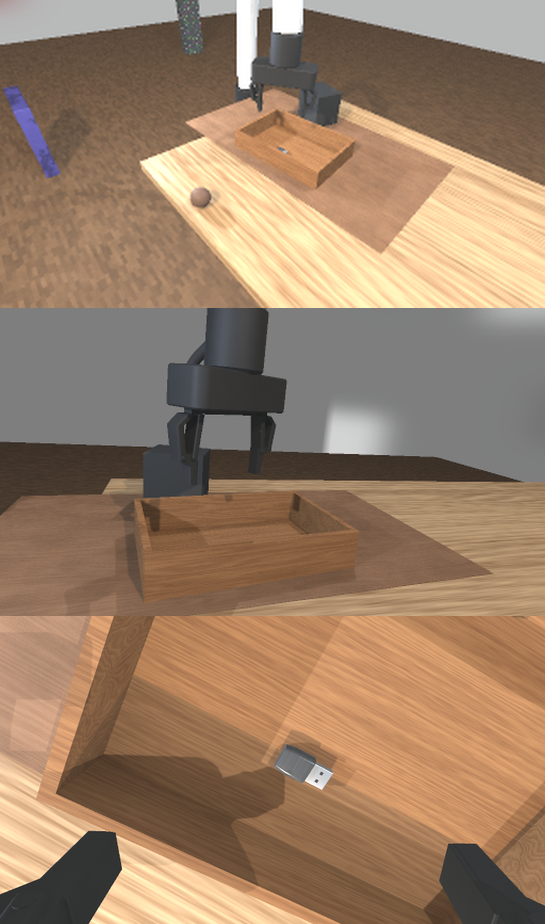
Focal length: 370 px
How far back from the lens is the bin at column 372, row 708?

approx. 19.9 centimetres

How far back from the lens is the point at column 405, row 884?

approx. 24.5 centimetres

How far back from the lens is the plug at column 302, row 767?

approx. 20.5 centimetres

